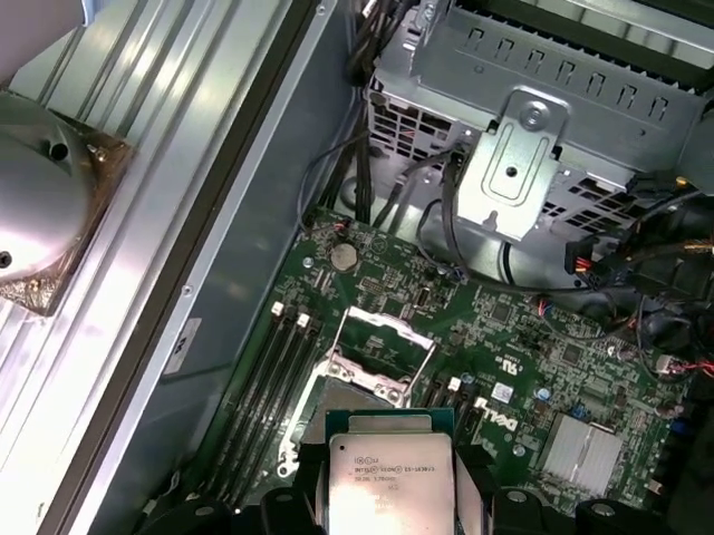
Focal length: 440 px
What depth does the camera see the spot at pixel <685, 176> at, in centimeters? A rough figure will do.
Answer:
roughly 23 centimeters
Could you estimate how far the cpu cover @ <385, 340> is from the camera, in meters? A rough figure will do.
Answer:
roughly 0.33 meters
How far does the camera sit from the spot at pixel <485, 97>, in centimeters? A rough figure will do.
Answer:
roughly 26 centimeters
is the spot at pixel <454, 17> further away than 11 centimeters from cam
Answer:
yes
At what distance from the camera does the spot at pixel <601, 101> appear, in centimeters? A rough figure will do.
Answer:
roughly 26 centimeters
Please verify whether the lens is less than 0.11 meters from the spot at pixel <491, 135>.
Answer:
no
